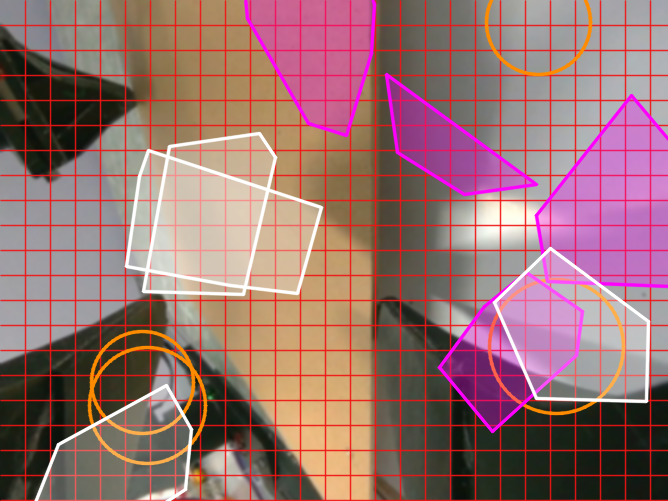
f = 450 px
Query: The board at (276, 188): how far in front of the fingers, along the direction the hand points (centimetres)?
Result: About 6.1 centimetres along the axis.
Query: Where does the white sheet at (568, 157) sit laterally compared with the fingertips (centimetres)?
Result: Approximately 7.2 centimetres to the right.
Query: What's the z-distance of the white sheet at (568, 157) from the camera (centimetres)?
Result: Depth: 10.6 centimetres.
